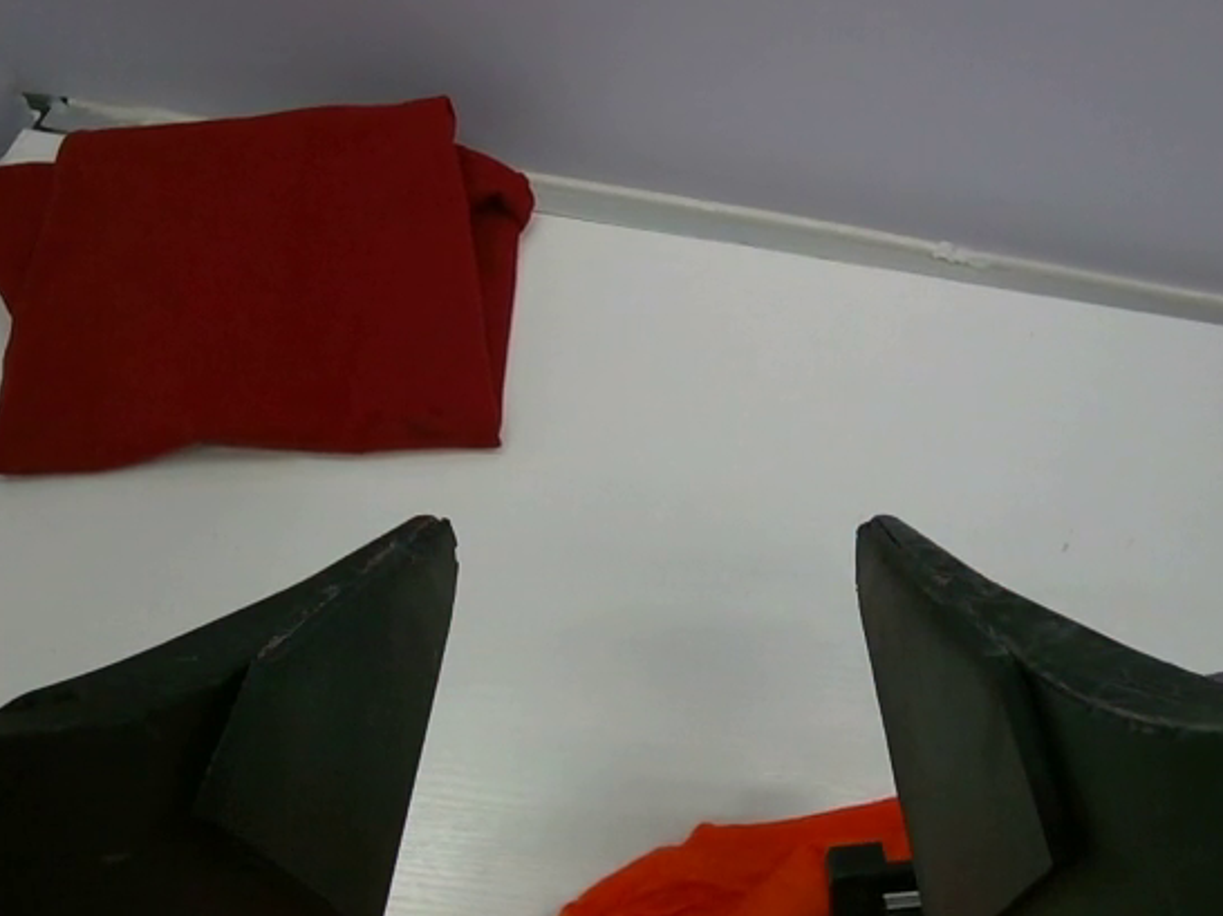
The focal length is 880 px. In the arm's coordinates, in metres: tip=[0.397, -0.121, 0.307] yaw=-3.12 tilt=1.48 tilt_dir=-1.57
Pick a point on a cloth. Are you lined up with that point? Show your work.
Cloth: at (742, 890)
Spot straight below the gripper: (557, 824)
Gap right in the picture: about 0.079 m
Gap up in the picture: about -0.026 m
Picture right, in the arm's axes = (cos(yaw), sin(yaw)) = (cos(-3.12), sin(-3.12)) = (-1.000, -0.022)
Picture up, in the arm's axes = (-sin(yaw), cos(yaw)) = (0.022, -1.000)
Move = gap right * picture right + gap up * picture up = 0.079 * (-1.000, -0.022) + (-0.026) * (0.022, -1.000) = (-0.080, 0.024) m
New position = tip + move = (0.397, -0.121) + (-0.080, 0.024) = (0.317, -0.097) m
Length of the move = sqrt((-0.080)^2 + 0.024^2) = 0.084 m
Lined up (within 0.02 m)? 0.084 >= 0.02, so no
